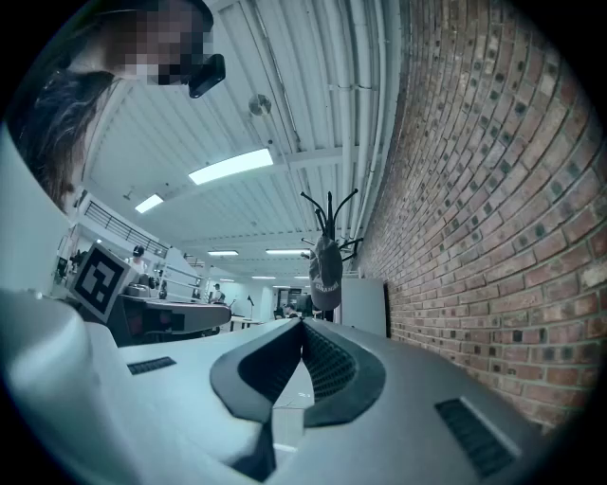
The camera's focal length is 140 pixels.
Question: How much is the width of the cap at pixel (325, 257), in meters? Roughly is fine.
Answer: 0.12 meters.

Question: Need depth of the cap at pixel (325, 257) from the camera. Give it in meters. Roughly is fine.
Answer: 0.50 meters.

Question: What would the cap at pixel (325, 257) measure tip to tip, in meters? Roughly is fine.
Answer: 0.29 meters.

